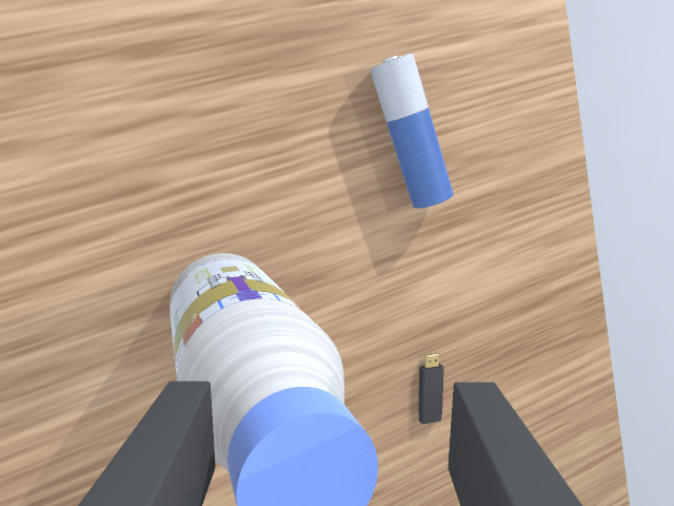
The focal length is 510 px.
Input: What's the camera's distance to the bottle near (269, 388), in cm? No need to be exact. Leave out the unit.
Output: 12
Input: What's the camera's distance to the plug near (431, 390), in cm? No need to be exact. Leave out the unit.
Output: 28
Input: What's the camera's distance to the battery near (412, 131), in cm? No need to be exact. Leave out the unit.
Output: 23
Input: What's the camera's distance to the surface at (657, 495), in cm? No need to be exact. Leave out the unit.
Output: 74
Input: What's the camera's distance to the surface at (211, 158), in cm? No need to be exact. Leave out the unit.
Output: 23
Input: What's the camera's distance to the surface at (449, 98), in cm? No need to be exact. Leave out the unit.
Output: 26
